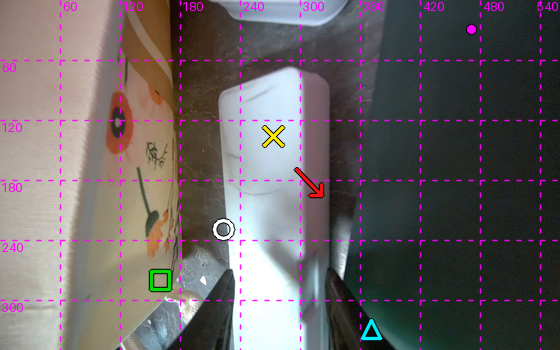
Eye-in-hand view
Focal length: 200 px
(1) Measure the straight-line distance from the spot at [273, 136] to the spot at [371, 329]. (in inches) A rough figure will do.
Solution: 3
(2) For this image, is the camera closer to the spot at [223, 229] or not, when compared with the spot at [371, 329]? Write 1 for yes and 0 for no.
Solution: 0
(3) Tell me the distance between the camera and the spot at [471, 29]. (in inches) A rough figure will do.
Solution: 3
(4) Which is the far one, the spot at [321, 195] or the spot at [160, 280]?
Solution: spot at [160, 280]
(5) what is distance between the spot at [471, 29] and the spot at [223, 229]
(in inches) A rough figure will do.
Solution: 7
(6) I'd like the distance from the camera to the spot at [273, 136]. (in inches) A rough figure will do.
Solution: 4
